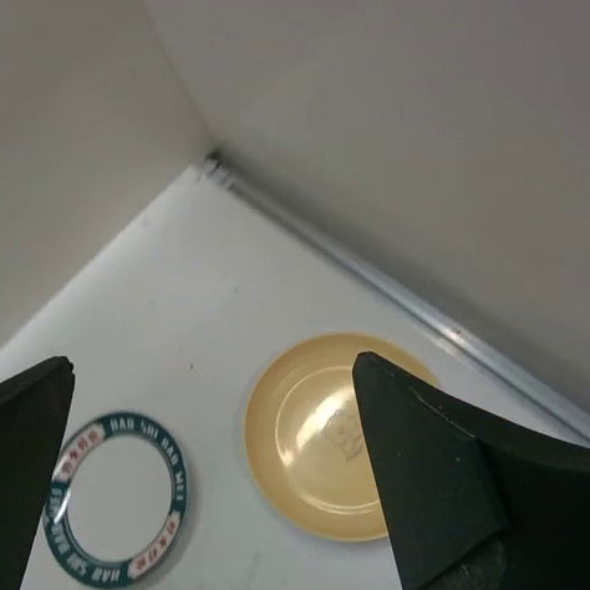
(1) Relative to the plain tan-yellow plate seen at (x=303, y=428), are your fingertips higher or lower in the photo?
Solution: higher
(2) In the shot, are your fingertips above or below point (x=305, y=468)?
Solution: above
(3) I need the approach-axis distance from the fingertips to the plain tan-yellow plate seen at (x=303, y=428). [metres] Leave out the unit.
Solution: 0.143
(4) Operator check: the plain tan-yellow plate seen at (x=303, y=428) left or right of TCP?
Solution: right
